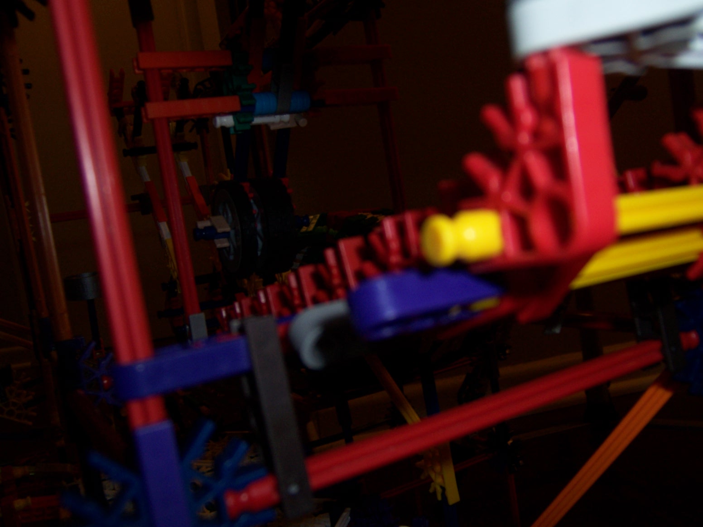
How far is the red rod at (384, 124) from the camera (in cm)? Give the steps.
Edge pixels: (368, 16), (401, 211)
Physical size ≈ 8.8 cm
Size in pixels = sqrt((401 - 368)^2 + (211 - 16)^2) = 198 px
Focal length ≈ 670 px
Depth = focal length * physical size / size in pixels = 670 * 8.8 / 198 = 29.8 cm
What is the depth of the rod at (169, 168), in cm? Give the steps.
Edge pixels: (141, 22), (192, 315)
Physical size ≈ 11.5 cm
Size in pixels = sqrt((192 - 141)^2 + (315 - 22)^2) = 297 px
Depth = focal length * physical size / size in pixels = 670 * 11.5 / 297 = 25.9 cm
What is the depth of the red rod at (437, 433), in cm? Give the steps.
Edge pixels: (225, 507), (660, 346)
Physical size ≈ 9.8 cm
Size in pixels = sqrt((660 - 225)^2 + (507 - 346)^2) = 464 px
Depth = focal length * physical size / size in pixels = 670 * 9.8 / 464 = 14.2 cm
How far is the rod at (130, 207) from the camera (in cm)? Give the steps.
Edge pixels: (50, 218), (192, 198)
Physical size ≈ 9.4 cm
Size in pixels = sqrt((192 - 50)^2 + (218 - 198)^2) = 143 px
Depth = focal length * physical size / size in pixels = 670 * 9.4 / 143 = 44.0 cm
